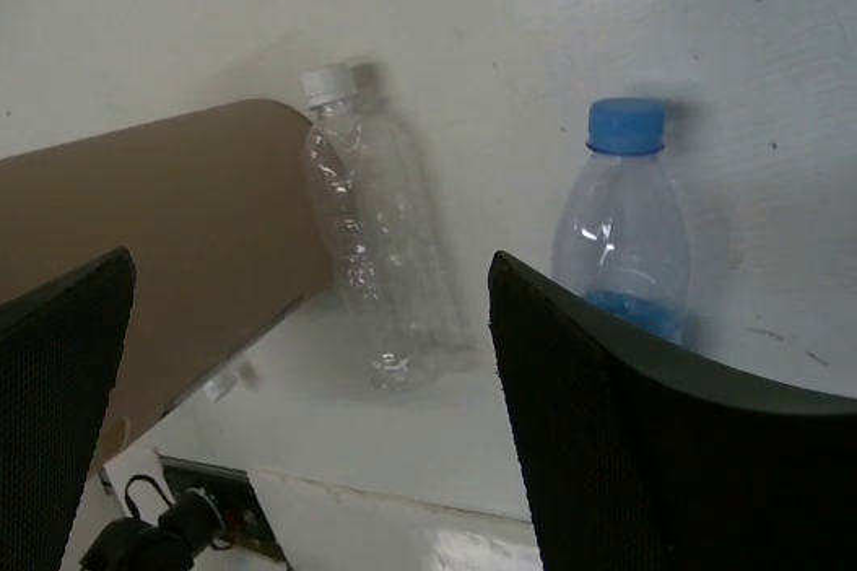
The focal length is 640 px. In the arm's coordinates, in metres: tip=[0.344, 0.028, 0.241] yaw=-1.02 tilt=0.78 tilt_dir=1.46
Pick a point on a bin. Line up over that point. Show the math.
Bin: at (142, 231)
Spot straight below the gripper: (613, 69)
Gap right in the picture ~ -0.178 m
Gap up in the picture ~ -0.085 m
Picture right, in the arm's axes = (cos(yaw), sin(yaw)) = (cos(-1.02), sin(-1.02)) = (0.523, -0.852)
Picture up, in the arm's axes = (-sin(yaw), cos(yaw)) = (0.852, 0.523)
Move = gap right * picture right + gap up * picture up = -0.178 * (0.523, -0.852) + (-0.085) * (0.852, 0.523) = (-0.166, 0.107) m
New position = tip + move = (0.344, 0.028) + (-0.166, 0.107) = (0.178, 0.135) m
Distance to move = sqrt((-0.166)**2 + 0.107**2) = 0.197 m
Already lined up (within 0.02 m)? 0.197 >= 0.02, so no
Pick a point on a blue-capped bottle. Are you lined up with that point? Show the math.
Blue-capped bottle: at (625, 223)
Spot straight below the gripper: (613, 69)
Gap right in the picture ~ 0.021 m
Gap up in the picture ~ -0.080 m
Picture right, in the arm's axes = (cos(yaw), sin(yaw)) = (cos(-1.02), sin(-1.02)) = (0.523, -0.852)
Picture up, in the arm's axes = (-sin(yaw), cos(yaw)) = (0.852, 0.523)
Move = gap right * picture right + gap up * picture up = 0.021 * (0.523, -0.852) + (-0.080) * (0.852, 0.523) = (-0.057, -0.060) m
New position = tip + move = (0.344, 0.028) + (-0.057, -0.060) = (0.287, -0.032) m
Distance to move = sqrt((-0.057)**2 + (-0.060)**2) = 0.083 m
Lined up (within 0.02 m)? 0.083 >= 0.02, so no
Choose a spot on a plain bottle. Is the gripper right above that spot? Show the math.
Plain bottle: at (378, 231)
Spot straight below the gripper: (613, 69)
Gap right in the picture ~ -0.134 m
Gap up in the picture ~ -0.138 m
Picture right, in the arm's axes = (cos(yaw), sin(yaw)) = (cos(-1.02), sin(-1.02)) = (0.523, -0.852)
Picture up, in the arm's axes = (-sin(yaw), cos(yaw)) = (0.852, 0.523)
Move = gap right * picture right + gap up * picture up = -0.134 * (0.523, -0.852) + (-0.138) * (0.852, 0.523) = (-0.188, 0.042) m
New position = tip + move = (0.344, 0.028) + (-0.188, 0.042) = (0.156, 0.070) m
Distance to move = sqrt((-0.188)**2 + 0.042**2) = 0.193 m
Lined up (within 0.02 m)? 0.193 >= 0.02, so no
